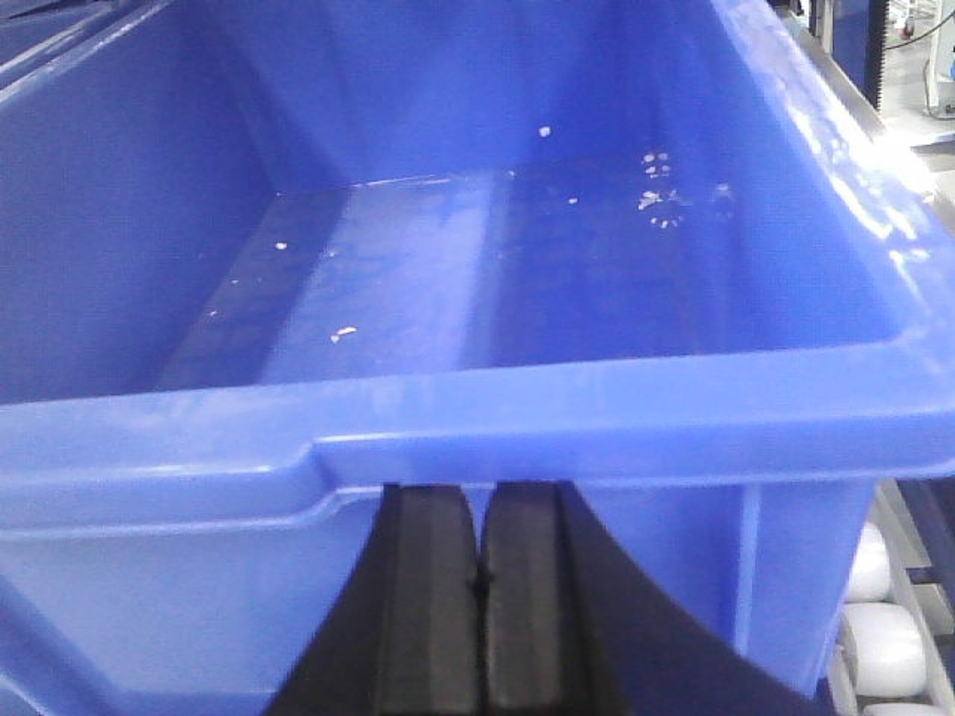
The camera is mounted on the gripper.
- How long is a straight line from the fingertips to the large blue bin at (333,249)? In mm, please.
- 436 millimeters, roughly.
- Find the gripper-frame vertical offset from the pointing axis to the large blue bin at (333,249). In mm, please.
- It's 64 millimeters down.
